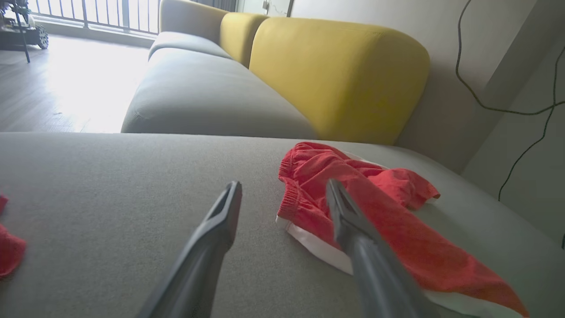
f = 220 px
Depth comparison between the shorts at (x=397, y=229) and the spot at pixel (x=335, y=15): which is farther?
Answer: The spot at pixel (x=335, y=15).
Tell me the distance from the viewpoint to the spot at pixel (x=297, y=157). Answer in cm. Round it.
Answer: 31 cm.
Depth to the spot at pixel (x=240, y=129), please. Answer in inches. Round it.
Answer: 24 in.
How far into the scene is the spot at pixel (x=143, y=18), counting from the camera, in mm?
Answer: 2910 mm.
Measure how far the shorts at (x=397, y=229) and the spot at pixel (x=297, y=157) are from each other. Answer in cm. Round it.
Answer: 15 cm.
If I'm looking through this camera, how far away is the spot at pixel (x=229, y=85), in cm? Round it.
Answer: 80 cm.
